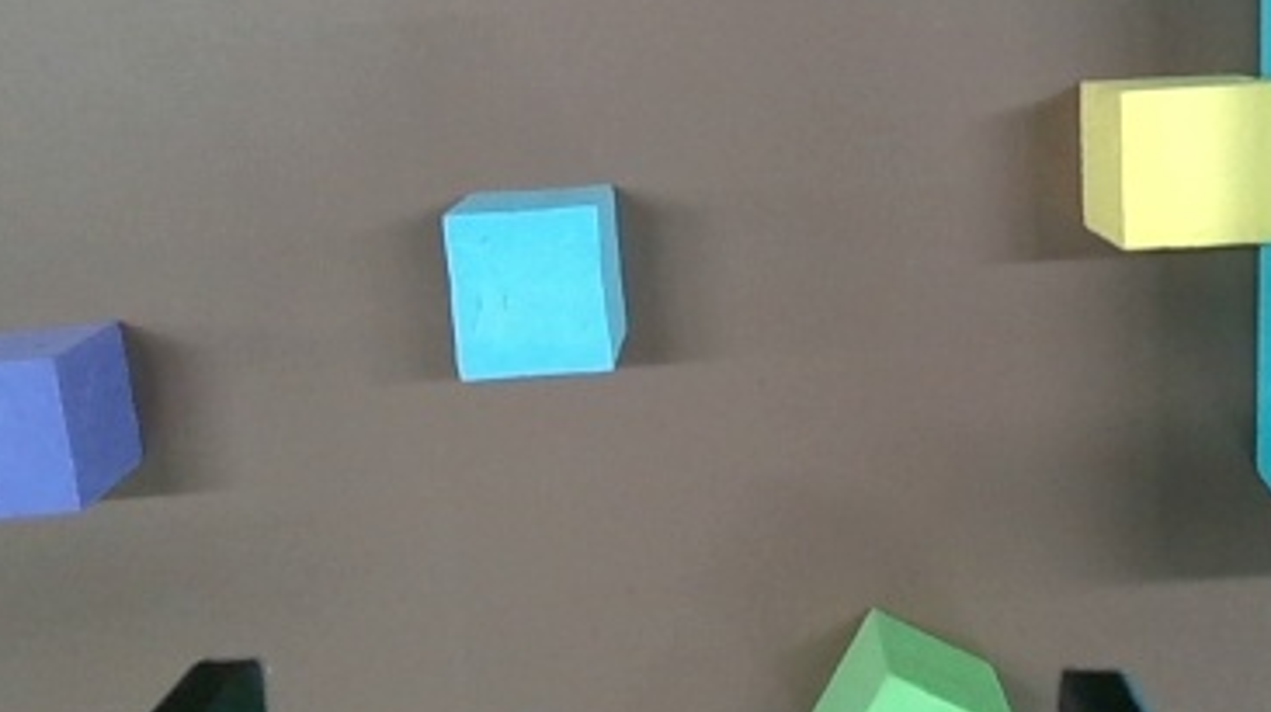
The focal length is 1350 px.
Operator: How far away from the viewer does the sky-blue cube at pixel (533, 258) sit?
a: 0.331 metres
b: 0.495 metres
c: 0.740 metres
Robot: b
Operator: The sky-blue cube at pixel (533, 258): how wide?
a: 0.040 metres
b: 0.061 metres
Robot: b
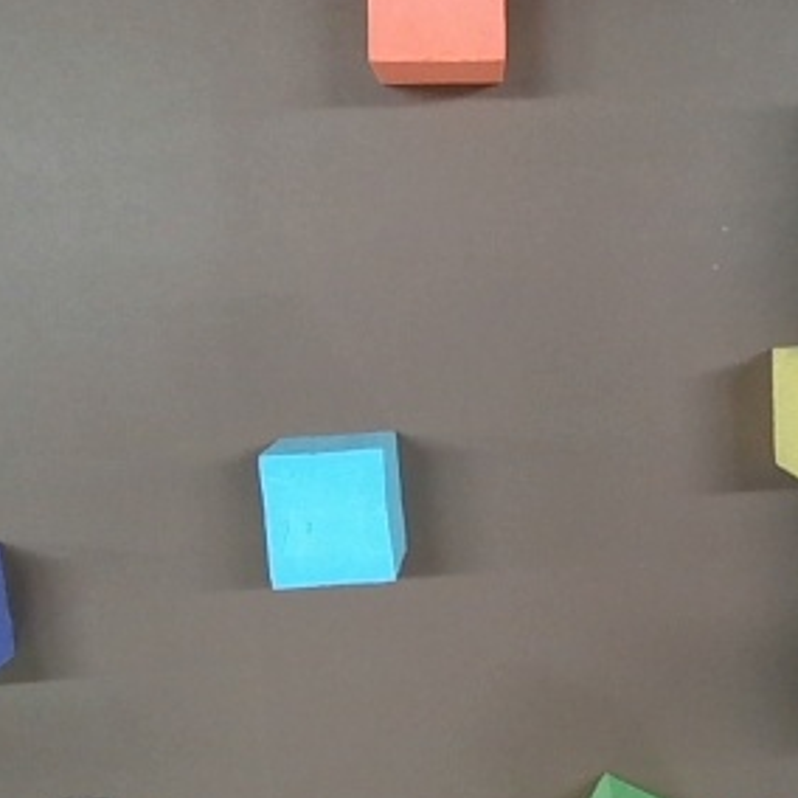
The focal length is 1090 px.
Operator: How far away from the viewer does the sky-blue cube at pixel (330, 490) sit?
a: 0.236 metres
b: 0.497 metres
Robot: b
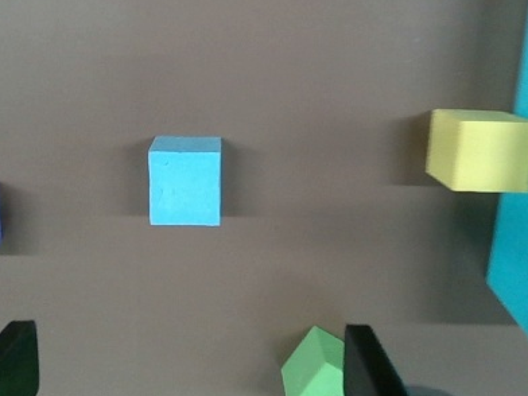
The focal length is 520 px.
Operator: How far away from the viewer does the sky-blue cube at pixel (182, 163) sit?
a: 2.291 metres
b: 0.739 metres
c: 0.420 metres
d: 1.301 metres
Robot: c
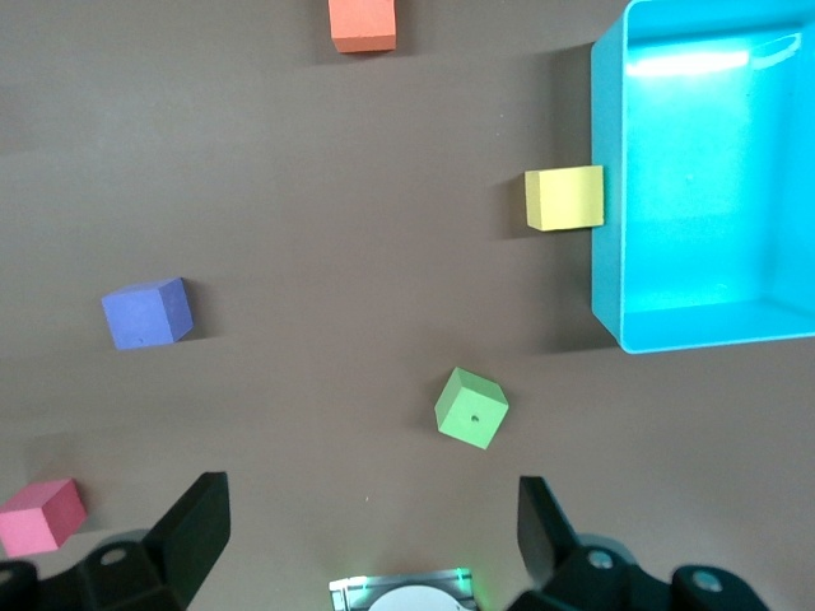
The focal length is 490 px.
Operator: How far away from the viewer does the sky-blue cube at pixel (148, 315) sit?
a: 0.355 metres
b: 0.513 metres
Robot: b
